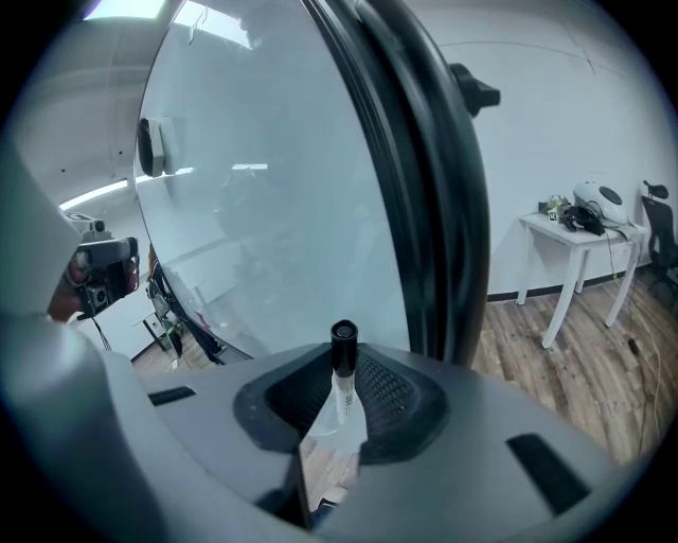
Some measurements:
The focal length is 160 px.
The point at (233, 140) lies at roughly 9cm from the camera.
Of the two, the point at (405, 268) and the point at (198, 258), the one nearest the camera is the point at (405, 268).
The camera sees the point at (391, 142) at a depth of 5cm.
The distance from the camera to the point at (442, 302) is 7cm.
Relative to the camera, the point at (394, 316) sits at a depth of 10cm.
